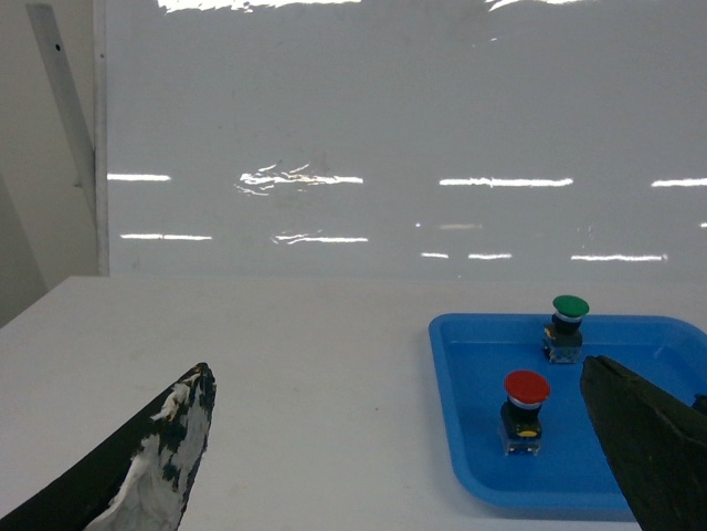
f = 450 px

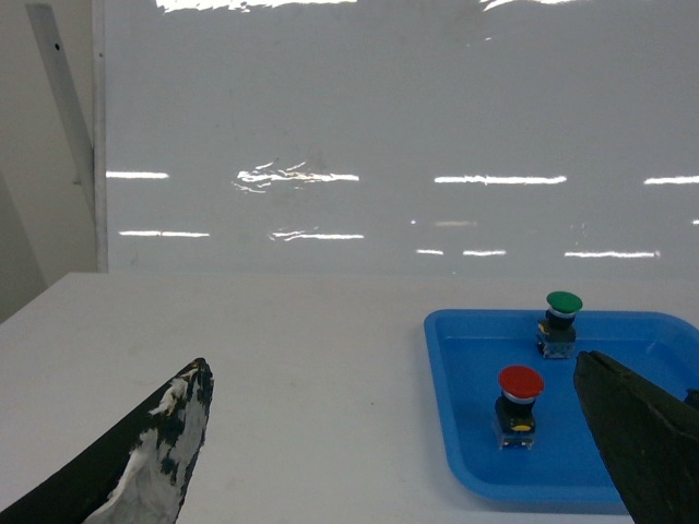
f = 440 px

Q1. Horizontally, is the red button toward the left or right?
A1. right

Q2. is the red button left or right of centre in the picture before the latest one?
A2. right

